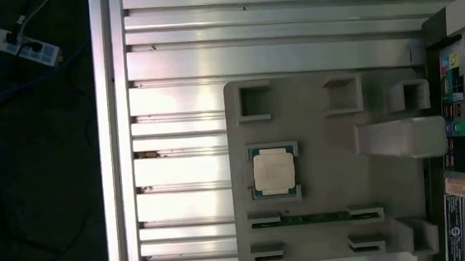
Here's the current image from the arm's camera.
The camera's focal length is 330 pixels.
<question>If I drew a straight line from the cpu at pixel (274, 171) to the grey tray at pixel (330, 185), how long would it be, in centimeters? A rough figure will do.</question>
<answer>7 cm.</answer>
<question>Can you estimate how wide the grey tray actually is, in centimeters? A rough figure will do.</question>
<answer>23 cm.</answer>
